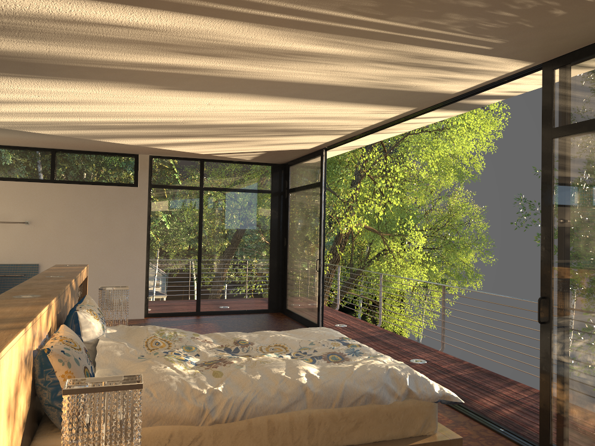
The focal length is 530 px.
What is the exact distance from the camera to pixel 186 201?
8433 mm

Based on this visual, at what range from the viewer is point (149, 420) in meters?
2.47

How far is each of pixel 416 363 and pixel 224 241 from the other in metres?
4.10

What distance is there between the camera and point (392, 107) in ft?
14.2

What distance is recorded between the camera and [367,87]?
11.2ft

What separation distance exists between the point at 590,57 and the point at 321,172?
175 inches

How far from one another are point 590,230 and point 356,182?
35.3ft

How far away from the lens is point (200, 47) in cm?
222

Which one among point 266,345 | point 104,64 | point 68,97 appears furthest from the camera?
point 266,345

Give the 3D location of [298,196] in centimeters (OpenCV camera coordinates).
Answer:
(3, -41, 810)

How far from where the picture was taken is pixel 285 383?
278cm

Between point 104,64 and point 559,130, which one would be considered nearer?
point 104,64

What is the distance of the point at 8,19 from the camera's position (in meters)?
1.74

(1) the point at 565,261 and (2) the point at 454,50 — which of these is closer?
(2) the point at 454,50

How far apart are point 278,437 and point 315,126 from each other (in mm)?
3072

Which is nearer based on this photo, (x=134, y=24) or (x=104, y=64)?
(x=134, y=24)

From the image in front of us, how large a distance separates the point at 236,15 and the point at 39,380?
1.77 m

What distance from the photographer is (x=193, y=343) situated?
346 cm

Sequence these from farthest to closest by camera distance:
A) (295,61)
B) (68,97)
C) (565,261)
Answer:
(565,261) > (68,97) > (295,61)

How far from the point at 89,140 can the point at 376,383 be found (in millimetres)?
2964

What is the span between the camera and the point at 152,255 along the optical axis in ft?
27.1

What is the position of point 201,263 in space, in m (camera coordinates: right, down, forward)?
(-1.52, 0.64, 8.48)

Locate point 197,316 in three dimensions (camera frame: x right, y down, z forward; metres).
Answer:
(-1.56, 1.46, 8.42)
